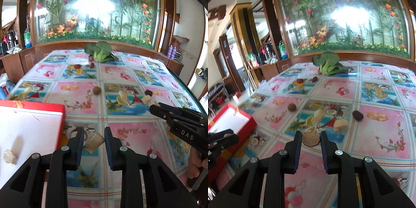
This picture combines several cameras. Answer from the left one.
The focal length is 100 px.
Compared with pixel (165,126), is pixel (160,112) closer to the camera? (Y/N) Y.
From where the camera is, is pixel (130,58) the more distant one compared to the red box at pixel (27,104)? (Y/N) Y.
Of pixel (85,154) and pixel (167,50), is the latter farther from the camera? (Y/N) Y.
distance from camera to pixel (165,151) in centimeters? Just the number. 16.0
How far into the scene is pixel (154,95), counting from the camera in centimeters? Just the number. 29.9
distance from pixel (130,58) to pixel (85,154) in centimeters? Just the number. 54.0
